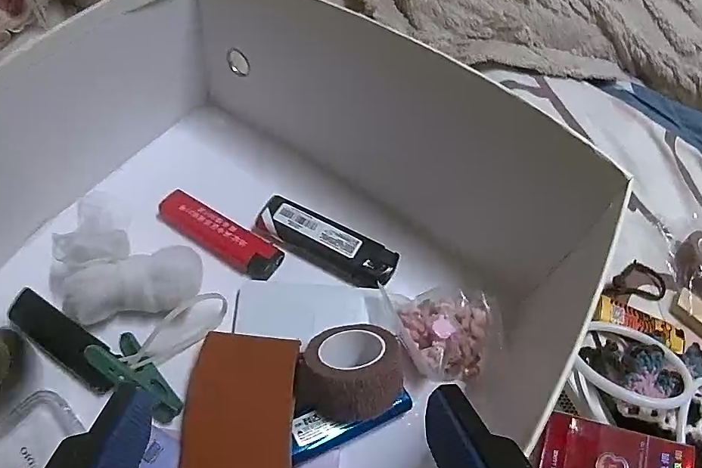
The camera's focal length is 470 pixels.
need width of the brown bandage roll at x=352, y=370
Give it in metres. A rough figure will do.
0.05 metres, roughly.
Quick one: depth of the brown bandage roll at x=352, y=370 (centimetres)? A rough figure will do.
Roughly 19 centimetres from the viewpoint.
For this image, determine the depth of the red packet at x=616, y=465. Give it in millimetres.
About 146 millimetres.
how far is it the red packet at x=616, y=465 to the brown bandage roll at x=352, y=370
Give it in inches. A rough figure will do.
Estimated: 5 inches.
